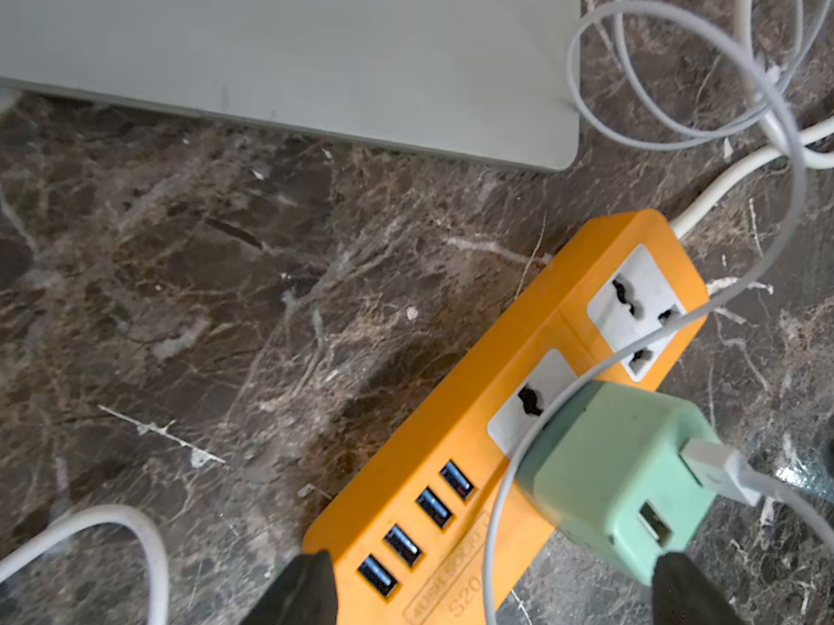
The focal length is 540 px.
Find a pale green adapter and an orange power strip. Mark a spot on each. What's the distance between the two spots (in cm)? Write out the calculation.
Pale green adapter: pixel (609, 483), depth ≈ 13.3 cm
Orange power strip: pixel (401, 530), depth ≈ 14.8 cm
Difference in the image plane ≈ 5.7 cm
Depth difference = 14.8 − 13.3 = 1.5 cm
Straight-line distance = √(difference in the image plane² + depth difference²) = √(5.7² + 1.5²) = 5.9 cm
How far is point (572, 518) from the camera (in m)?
0.137
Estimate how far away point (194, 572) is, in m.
0.153
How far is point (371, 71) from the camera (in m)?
0.167
